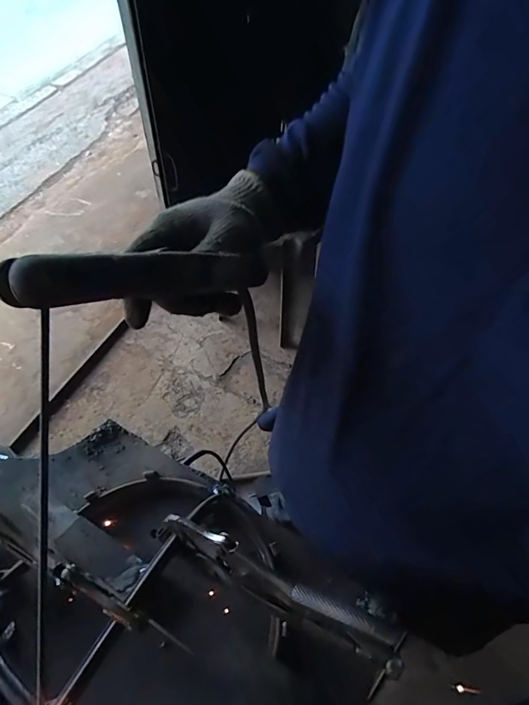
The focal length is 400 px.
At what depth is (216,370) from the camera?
142.7 cm

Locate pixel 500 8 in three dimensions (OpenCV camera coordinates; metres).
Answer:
(0.087, -0.128, 0.167)

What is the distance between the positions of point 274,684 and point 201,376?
45.49 inches

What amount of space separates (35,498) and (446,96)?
411mm

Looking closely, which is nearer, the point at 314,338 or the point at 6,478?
the point at 314,338

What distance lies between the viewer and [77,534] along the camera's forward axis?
28.5cm

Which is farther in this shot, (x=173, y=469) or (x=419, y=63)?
(x=173, y=469)

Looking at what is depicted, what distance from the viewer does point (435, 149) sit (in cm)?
19.4

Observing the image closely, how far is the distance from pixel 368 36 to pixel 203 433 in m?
1.174

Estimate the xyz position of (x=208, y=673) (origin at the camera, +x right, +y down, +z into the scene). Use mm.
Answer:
(-47, 265, 312)

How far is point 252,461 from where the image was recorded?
1256mm

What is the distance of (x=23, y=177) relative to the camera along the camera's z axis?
2365 millimetres

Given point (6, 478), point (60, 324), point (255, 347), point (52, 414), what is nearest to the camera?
point (6, 478)

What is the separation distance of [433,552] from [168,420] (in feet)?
3.894

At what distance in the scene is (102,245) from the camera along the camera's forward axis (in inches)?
75.77

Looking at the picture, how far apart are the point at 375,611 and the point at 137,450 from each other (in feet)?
0.881

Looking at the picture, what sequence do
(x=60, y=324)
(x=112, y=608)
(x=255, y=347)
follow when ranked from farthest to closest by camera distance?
(x=60, y=324), (x=255, y=347), (x=112, y=608)

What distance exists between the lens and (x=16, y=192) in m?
2.294

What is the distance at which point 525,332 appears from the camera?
175 millimetres

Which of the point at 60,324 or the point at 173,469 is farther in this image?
the point at 60,324

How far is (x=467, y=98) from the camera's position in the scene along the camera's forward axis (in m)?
0.180

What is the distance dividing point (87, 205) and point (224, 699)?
222.6cm

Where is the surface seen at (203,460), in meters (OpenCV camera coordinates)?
(-0.202, 0.351, 1.262)
